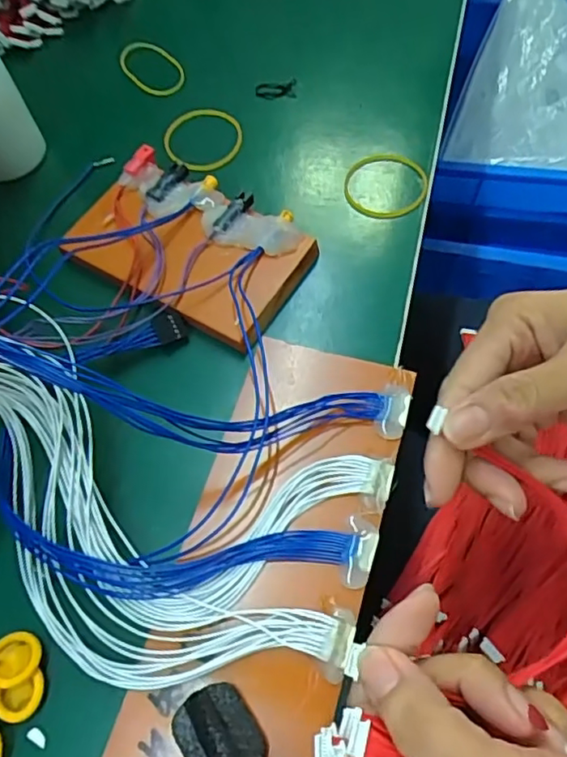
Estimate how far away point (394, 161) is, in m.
0.33
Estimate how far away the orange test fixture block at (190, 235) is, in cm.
30.5
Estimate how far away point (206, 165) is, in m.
0.35
